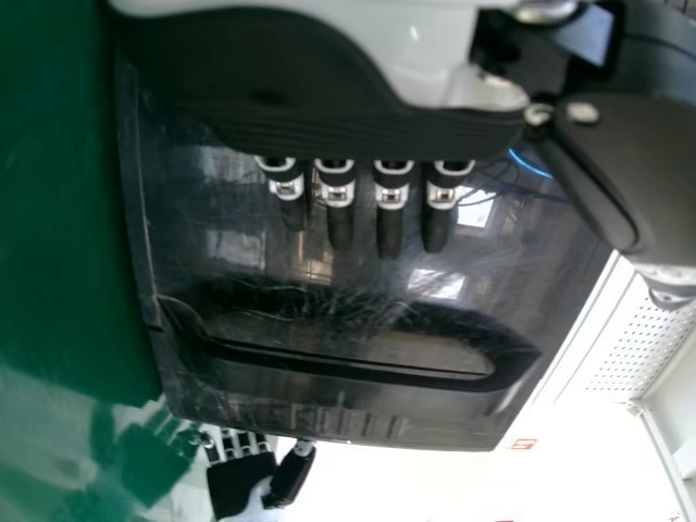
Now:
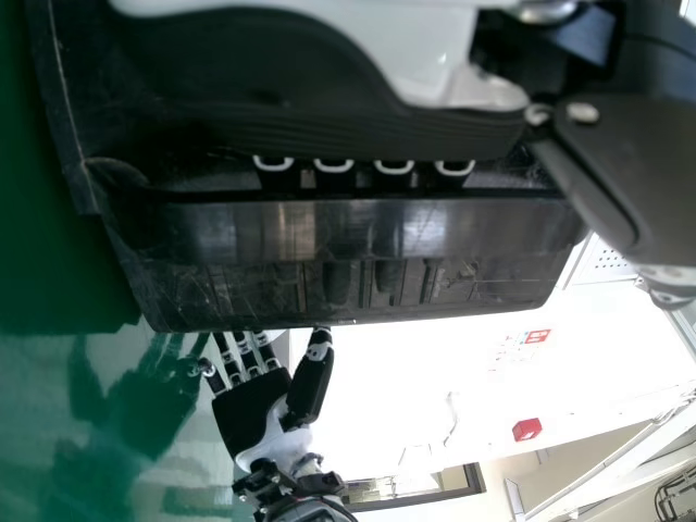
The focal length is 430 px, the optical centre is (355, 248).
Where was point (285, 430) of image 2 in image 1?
[264, 507]
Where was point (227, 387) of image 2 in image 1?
[222, 459]
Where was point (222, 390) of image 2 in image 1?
[216, 461]
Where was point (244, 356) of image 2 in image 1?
[240, 435]
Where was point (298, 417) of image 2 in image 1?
[277, 499]
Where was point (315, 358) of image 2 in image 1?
[300, 453]
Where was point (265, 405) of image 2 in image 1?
[252, 482]
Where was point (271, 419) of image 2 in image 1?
[254, 495]
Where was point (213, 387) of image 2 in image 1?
[210, 457]
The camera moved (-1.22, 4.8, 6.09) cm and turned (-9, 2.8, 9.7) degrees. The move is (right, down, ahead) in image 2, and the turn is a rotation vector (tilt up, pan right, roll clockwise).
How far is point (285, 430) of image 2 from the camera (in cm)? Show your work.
Same point in image 1: (264, 507)
Lens distortion: too large to triangulate
Depth: about 29.9 cm
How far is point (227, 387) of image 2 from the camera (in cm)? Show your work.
Same point in image 1: (222, 459)
Lens distortion: too large to triangulate
Depth: about 35.4 cm
